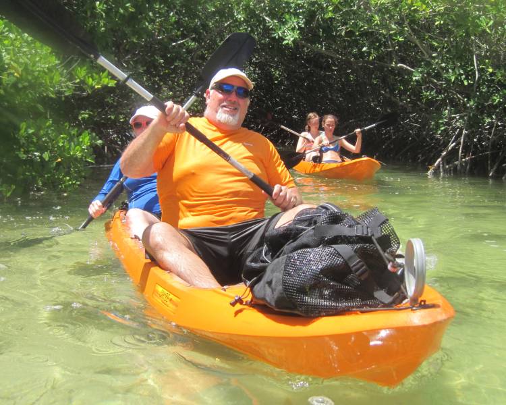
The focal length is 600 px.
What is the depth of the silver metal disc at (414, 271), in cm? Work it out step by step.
Edges: (414, 238), (414, 304)
Real span ≈ 23.8 cm
Span in the image = 304 - 238 = 66 px
Depth = focal length · real span / span in the image = 600 · 23.8 / 66 = 216.4 cm
